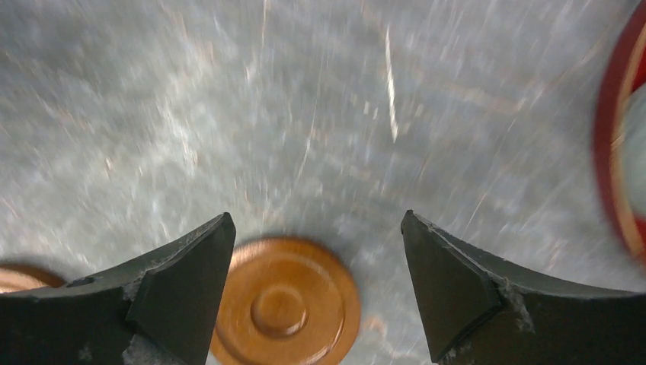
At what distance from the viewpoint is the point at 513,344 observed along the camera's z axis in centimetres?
6.5

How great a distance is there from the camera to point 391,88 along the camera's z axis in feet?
0.69

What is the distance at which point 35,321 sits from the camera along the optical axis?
0.05 meters

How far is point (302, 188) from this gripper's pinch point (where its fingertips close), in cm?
7.2

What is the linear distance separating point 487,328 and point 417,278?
2.09 inches

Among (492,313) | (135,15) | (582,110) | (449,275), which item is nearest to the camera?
(492,313)

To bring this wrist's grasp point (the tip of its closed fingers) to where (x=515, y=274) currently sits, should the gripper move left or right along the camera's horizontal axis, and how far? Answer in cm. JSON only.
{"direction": "right", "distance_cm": 4.9}

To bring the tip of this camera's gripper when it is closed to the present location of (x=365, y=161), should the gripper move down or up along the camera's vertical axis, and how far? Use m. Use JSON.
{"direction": "up", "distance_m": 0.031}

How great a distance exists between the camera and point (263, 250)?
217 millimetres

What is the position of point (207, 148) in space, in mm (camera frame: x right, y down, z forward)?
(-74, -23, 213)

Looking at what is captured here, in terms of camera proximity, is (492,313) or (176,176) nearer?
(492,313)

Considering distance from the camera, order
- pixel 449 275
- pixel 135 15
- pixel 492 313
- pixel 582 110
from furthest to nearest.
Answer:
pixel 582 110 > pixel 135 15 > pixel 449 275 > pixel 492 313

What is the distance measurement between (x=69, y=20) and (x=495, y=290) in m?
0.26

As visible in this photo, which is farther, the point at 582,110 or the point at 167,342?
the point at 582,110

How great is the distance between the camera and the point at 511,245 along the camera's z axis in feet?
0.77

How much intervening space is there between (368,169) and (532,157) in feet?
0.37

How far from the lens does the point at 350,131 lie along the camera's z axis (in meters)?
0.21

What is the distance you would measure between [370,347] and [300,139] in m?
0.16

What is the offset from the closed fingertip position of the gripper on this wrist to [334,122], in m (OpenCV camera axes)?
(0.010, -0.057, 0.064)

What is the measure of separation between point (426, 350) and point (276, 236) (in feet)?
0.46

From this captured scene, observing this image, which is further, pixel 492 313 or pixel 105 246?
pixel 105 246

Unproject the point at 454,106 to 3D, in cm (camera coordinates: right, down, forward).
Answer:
(8.7, -5.1, 21.5)

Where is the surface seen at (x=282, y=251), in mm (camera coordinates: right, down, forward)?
(-26, 44, 216)

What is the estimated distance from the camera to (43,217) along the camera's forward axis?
0.706 feet

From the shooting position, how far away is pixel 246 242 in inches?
8.82

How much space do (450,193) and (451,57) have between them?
3.51 inches

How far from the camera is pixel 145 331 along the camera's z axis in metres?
0.07
